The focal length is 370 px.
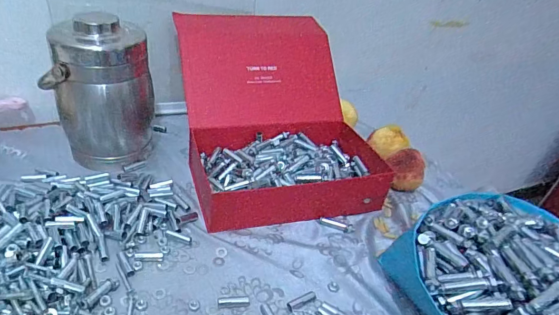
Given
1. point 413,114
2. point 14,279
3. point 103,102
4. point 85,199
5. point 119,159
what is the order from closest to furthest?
point 14,279, point 85,199, point 103,102, point 119,159, point 413,114

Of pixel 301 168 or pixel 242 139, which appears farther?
pixel 242 139

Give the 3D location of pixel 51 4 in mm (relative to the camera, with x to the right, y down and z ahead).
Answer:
(-408, -273, 631)

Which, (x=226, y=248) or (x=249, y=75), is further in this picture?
(x=249, y=75)

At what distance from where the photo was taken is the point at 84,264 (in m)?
0.439

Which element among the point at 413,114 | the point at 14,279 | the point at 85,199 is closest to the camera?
the point at 14,279

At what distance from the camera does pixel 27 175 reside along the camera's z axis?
0.564 meters

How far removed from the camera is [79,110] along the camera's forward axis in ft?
1.855

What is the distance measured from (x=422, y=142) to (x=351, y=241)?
80.8 cm

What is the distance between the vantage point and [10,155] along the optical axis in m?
0.600

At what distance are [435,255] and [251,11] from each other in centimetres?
58.3

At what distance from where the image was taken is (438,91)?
3.837 feet

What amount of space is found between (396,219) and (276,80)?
1.062 feet

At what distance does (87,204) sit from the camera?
0.507 meters

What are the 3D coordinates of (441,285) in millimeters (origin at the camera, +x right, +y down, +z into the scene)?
(172, 140, 420)

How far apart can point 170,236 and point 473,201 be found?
0.421m

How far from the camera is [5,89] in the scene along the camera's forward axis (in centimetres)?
65.4

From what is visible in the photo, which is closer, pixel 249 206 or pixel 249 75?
pixel 249 206

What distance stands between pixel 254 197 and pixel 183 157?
0.205 meters

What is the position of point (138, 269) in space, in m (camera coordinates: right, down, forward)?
(-0.187, 0.147, 0.456)

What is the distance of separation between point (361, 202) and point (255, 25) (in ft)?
1.219

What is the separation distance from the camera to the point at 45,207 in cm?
47.6

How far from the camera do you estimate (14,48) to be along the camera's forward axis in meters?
0.636
